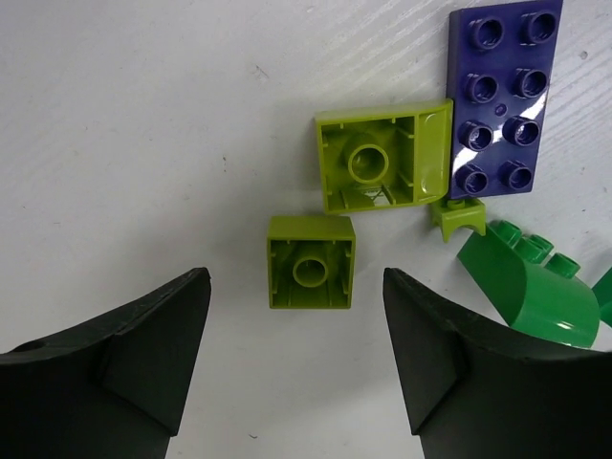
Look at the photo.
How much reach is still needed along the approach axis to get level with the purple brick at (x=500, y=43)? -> 3.8 cm more.
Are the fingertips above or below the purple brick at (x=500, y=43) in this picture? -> The fingertips appear below the purple brick at (x=500, y=43) in the picture.
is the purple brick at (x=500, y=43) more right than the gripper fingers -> Yes.
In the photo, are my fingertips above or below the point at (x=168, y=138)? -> The fingertips appear below the point at (x=168, y=138) in the photo.
